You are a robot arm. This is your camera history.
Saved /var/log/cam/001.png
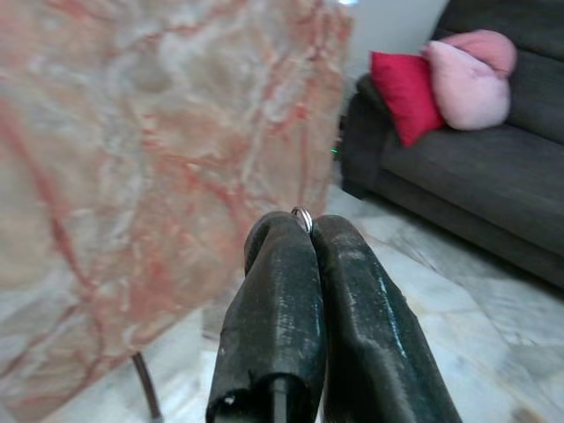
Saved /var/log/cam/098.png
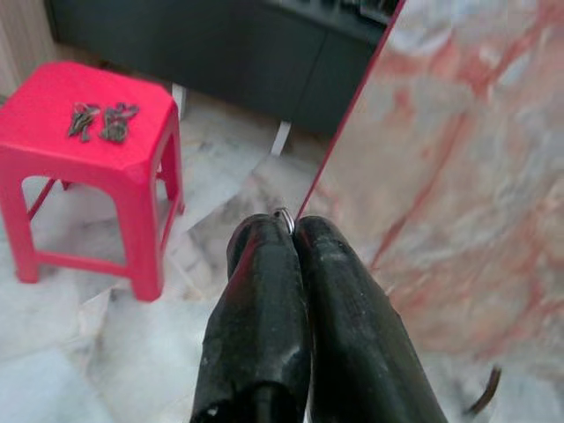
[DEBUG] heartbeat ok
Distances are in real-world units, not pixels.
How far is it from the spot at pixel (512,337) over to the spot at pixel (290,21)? 35 inches.
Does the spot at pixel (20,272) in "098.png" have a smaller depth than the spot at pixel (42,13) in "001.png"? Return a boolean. False
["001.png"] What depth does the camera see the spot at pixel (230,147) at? 27 inches.
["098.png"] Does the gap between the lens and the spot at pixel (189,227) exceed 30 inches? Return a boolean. True
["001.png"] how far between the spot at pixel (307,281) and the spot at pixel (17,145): 18 inches.
